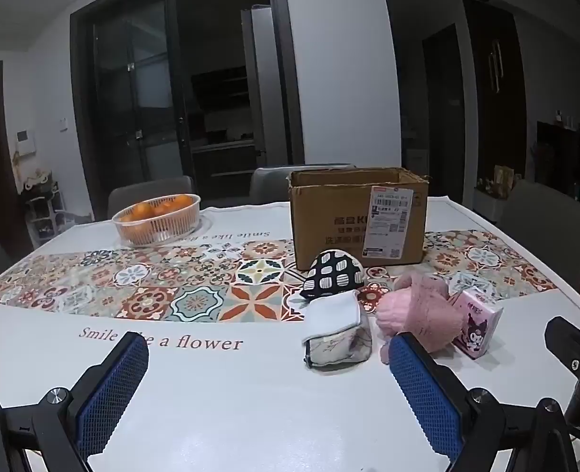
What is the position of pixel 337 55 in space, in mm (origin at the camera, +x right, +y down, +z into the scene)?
(285, -1022, 1417)

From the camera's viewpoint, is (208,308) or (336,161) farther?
(336,161)

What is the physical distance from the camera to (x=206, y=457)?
197mm

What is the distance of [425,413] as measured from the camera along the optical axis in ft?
0.243

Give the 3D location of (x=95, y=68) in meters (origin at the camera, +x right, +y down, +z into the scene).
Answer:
(-1.363, -1.242, 1.500)

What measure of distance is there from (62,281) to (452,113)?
351.8 cm

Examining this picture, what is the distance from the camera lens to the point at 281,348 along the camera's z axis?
0.336 metres

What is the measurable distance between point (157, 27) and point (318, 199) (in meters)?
1.887

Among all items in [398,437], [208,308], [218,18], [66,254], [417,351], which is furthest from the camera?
[218,18]

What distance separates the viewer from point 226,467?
0.619ft

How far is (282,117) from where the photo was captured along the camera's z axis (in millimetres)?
1664

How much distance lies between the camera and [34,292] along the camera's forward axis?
476 mm

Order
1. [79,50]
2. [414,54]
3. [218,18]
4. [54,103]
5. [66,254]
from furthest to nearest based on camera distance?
1. [414,54]
2. [218,18]
3. [54,103]
4. [79,50]
5. [66,254]

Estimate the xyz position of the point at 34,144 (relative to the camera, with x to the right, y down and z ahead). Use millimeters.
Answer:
(-2022, -780, 1594)

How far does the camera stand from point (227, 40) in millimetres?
3015

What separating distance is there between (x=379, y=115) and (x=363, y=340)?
1538mm

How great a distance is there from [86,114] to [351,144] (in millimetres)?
1829

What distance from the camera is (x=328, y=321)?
0.335m

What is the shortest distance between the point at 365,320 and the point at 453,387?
0.860 feet

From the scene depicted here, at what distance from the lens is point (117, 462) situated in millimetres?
175

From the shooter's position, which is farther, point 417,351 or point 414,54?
point 414,54

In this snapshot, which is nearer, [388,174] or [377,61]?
[388,174]

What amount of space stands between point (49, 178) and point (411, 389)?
2502 mm
